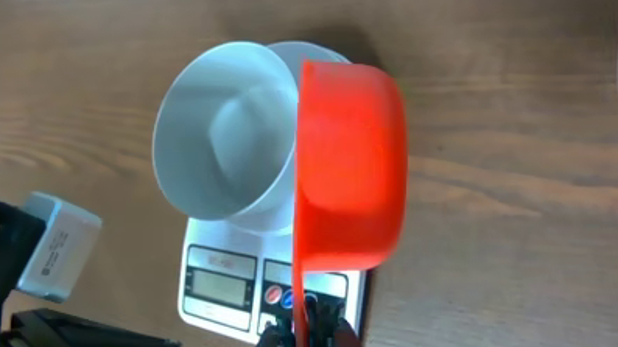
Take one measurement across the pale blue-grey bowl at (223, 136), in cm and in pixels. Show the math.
Physical span ≈ 11.7 cm
Opposite edges: (218, 219), (230, 42)
Apparent span = √((230 - 218)² + (219 - 42)²) = 177 px
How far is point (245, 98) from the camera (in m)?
0.372
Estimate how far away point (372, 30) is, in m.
0.380
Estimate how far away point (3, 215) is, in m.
0.224
